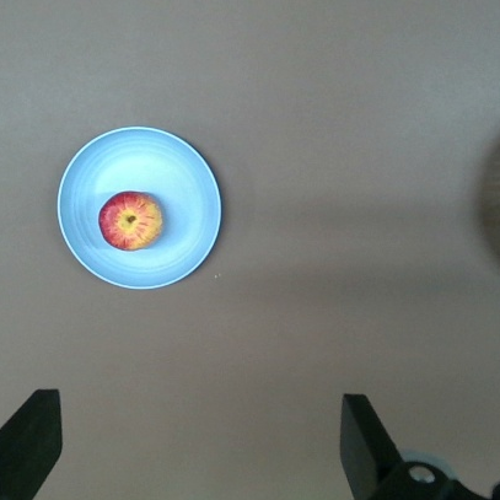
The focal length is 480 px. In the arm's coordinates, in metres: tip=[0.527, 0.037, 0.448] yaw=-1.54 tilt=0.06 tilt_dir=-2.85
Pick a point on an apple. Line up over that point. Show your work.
Apple: pixel (132, 216)
Spot straight below the gripper: (219, 238)
Offset right in the picture ≈ -0.098 m
Offset up in the picture ≈ 0.037 m
Picture right, in the arm's axes = (cos(yaw), sin(yaw)) = (cos(-1.54), sin(-1.54)) = (0.031, -1.000)
Picture up, in the arm's axes = (-sin(yaw), cos(yaw)) = (1.000, 0.031)
Move = offset right × picture right + offset up × picture up = -0.098 × (0.031, -1.000) + 0.037 × (1.000, 0.031) = (0.034, 0.099) m
Goal = tip + move = (0.527, 0.037) + (0.034, 0.099) = (0.561, 0.136) m
Distance to move = √(0.034² + 0.099²) = 0.105 m
Already lined up (within 0.02 m)? 0.105 ≥ 0.02, so no
